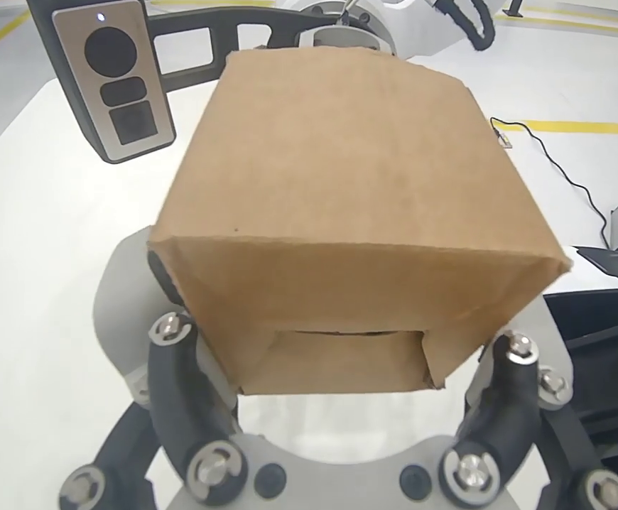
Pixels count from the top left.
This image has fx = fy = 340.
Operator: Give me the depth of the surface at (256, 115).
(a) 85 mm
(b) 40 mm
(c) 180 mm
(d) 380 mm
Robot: (a) 85 mm
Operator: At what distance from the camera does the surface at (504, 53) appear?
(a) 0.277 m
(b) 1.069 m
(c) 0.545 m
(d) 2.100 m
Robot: (d) 2.100 m
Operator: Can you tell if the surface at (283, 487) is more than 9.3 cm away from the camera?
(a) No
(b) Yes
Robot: (a) No
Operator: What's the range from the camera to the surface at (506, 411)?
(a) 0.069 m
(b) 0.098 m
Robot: (a) 0.069 m
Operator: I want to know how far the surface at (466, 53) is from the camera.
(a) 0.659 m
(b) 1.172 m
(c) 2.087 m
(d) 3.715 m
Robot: (c) 2.087 m
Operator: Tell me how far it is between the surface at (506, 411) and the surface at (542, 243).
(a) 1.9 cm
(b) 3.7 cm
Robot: (b) 3.7 cm
